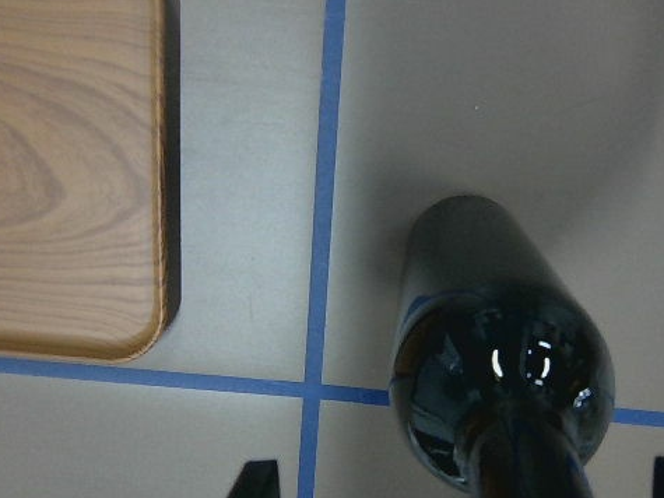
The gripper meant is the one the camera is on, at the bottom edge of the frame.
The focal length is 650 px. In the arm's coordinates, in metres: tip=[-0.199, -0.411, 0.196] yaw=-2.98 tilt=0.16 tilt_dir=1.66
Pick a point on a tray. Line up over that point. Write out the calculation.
Tray: at (46, 144)
Going straight down, the gripper lands at: (462, 476)
Error right in the image ≈ -0.206 m
Error up in the image ≈ 0.060 m
Image right, in the arm's axes = (cos(yaw), sin(yaw)) = (cos(-2.98), sin(-2.98)) = (-0.987, -0.161)
Image up, in the arm's axes = (-sin(yaw), cos(yaw)) = (0.161, -0.987)
Move = error right · image right + error up · image up = -0.206 · (-0.987, -0.161) + 0.060 · (0.161, -0.987) = (0.213, -0.026) m
Target = tip + move = (-0.199, -0.411) + (0.213, -0.026) = (0.014, -0.437) m
Distance to move = √(0.213² + (-0.026)²) = 0.215 m
Already lined up (within 0.02 m)? 0.215 ≥ 0.02, so no
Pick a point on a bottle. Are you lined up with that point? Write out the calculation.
Bottle: at (501, 328)
Going straight down, the gripper lands at: (462, 476)
Error right in the image ≈ 0.014 m
Error up in the image ≈ 0.023 m
Image right, in the arm's axes = (cos(yaw), sin(yaw)) = (cos(-2.98), sin(-2.98)) = (-0.987, -0.161)
Image up, in the arm's axes = (-sin(yaw), cos(yaw)) = (0.161, -0.987)
Move = error right · image right + error up · image up = 0.014 · (-0.987, -0.161) + 0.023 · (0.161, -0.987) = (-0.010, -0.025) m
Target = tip + move = (-0.199, -0.411) + (-0.010, -0.025) = (-0.209, -0.436) m
Distance to move = √((-0.010)² + (-0.025)²) = 0.027 m
Lined up (within 0.02 m)? 0.027 ≥ 0.02, so no
